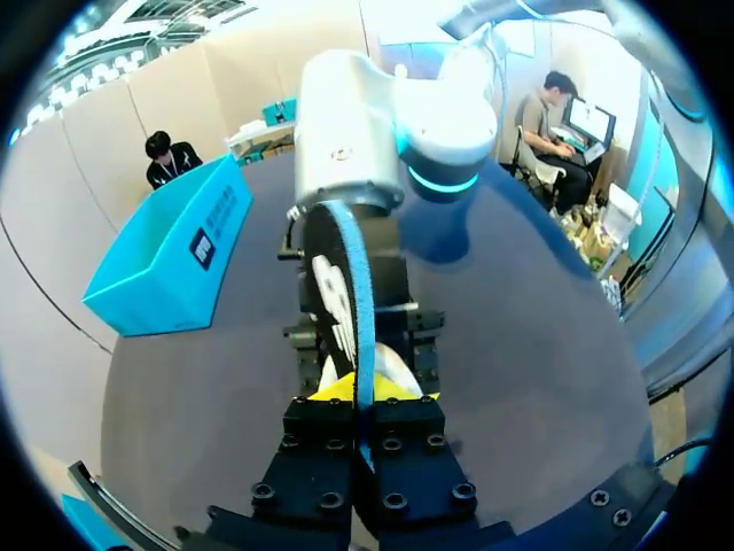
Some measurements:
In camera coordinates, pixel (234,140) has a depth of 142.0 cm.
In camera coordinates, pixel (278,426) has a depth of 22.4 cm.
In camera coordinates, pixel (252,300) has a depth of 34.0 cm.
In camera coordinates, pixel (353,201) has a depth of 17.6 cm.
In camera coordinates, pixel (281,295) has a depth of 33.9 cm.
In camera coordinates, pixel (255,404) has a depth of 24.1 cm.
